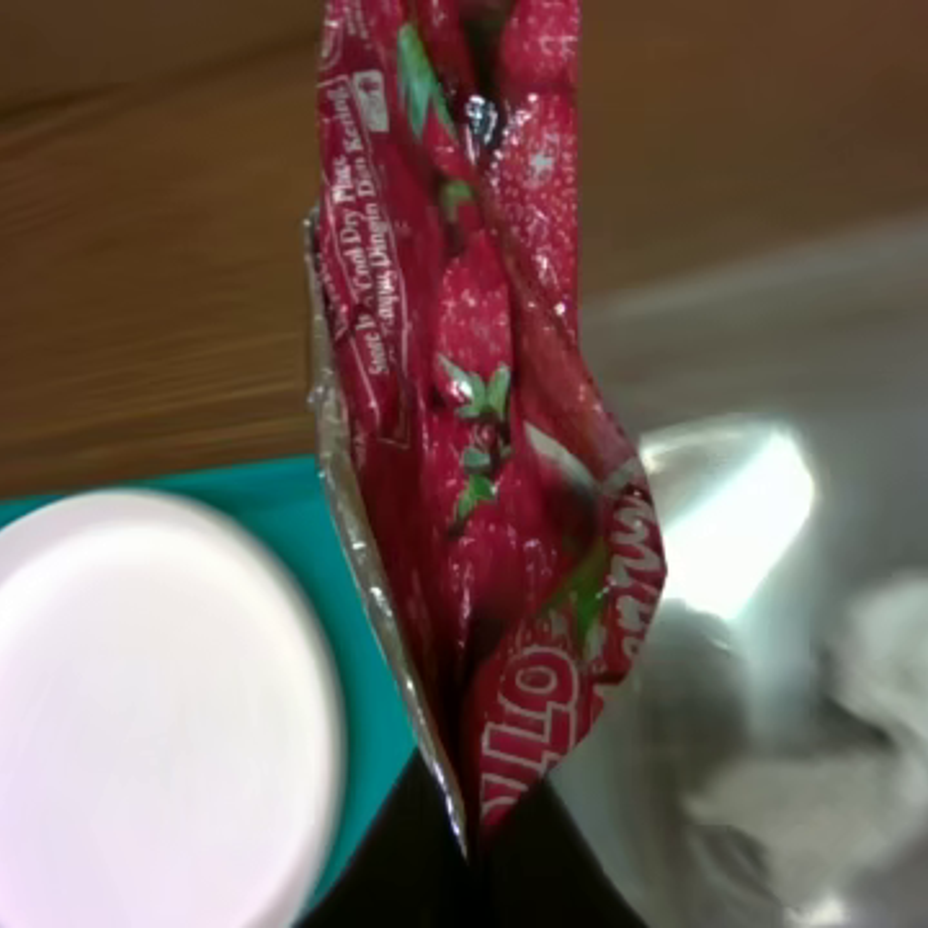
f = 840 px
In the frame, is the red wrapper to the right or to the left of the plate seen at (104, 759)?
Right
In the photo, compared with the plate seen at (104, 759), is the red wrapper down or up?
Up
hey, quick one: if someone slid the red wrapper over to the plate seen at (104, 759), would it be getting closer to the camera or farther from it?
Farther
